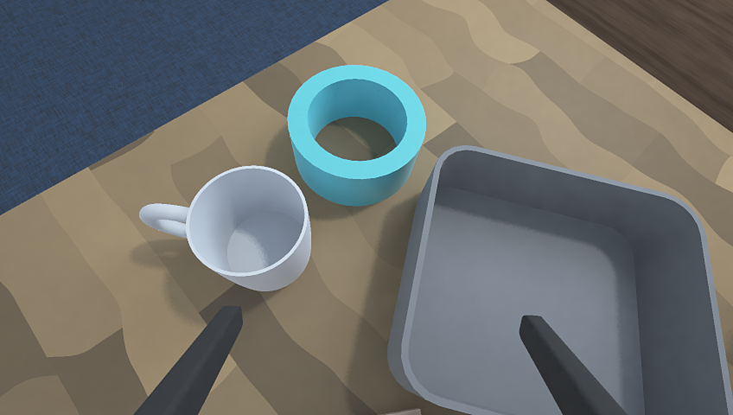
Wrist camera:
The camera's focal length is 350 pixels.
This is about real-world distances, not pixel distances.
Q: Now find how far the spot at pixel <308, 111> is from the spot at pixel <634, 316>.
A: Roughly 0.292 m
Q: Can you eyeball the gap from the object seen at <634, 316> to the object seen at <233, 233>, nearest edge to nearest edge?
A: Roughly 0.069 m
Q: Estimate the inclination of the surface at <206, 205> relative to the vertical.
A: Roughly 1 deg
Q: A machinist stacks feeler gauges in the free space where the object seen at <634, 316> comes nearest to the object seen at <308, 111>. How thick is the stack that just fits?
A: Roughly 0.017 m
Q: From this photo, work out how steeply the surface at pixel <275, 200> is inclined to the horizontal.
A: Roughly 86 deg
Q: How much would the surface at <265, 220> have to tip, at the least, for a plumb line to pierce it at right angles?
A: Roughly 0 deg
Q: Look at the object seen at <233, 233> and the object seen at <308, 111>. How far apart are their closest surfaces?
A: Roughly 0.024 m
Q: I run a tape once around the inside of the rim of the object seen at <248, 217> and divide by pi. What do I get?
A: Roughly 0.066 m
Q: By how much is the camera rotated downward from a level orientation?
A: Roughly 67 deg
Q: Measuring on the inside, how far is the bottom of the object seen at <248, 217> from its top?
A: Roughly 0.065 m
